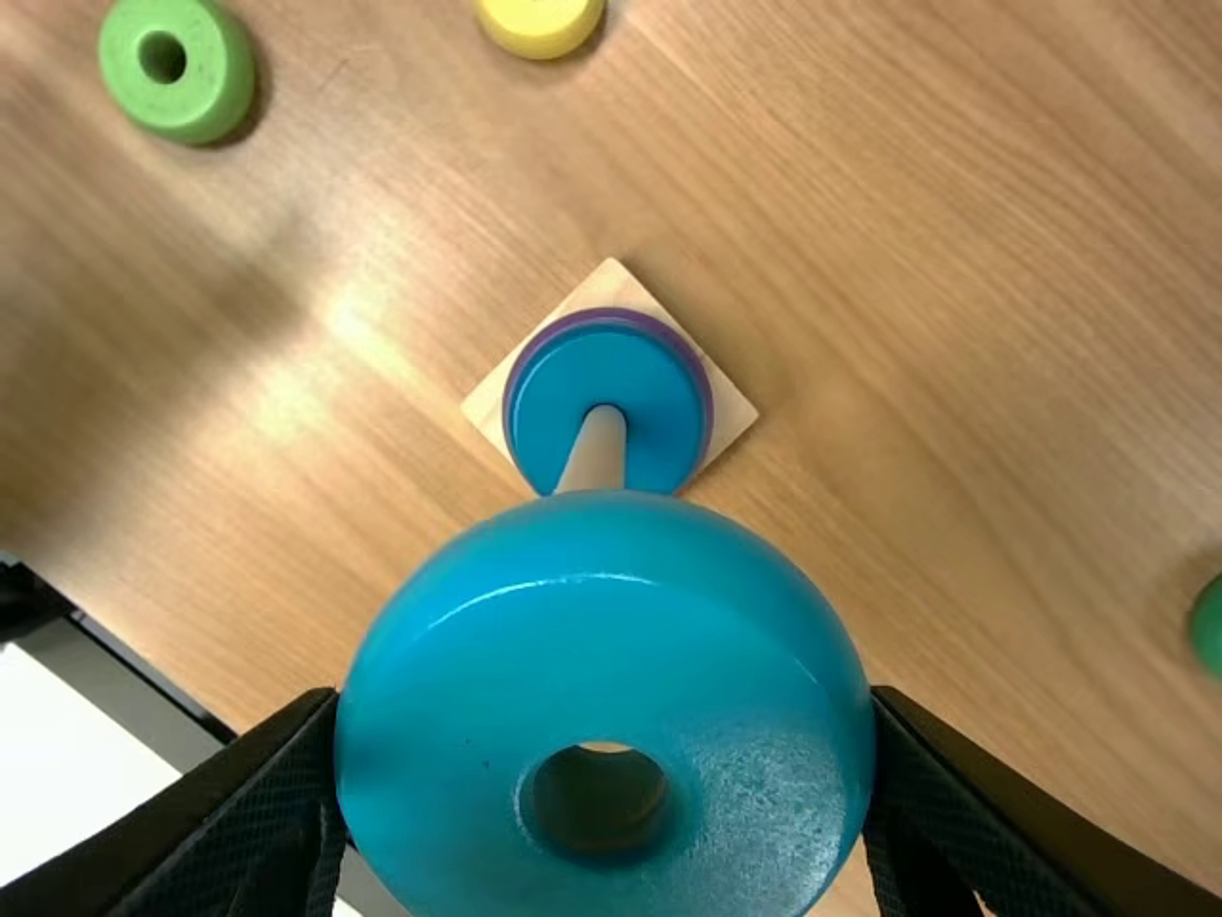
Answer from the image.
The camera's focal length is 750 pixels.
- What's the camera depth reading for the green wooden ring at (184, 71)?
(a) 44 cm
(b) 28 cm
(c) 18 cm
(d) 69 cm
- b
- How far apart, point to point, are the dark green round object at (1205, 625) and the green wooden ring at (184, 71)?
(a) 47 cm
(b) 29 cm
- a
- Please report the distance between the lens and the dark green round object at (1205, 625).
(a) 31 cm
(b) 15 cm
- a
